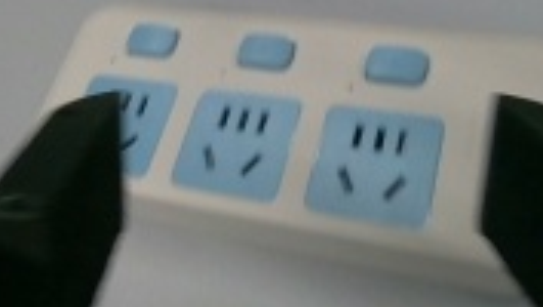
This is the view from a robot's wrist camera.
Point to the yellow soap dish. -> yellow soap dish not found
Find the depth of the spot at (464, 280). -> 18.6 centimeters
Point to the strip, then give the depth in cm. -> (311, 142), 19.5 centimeters
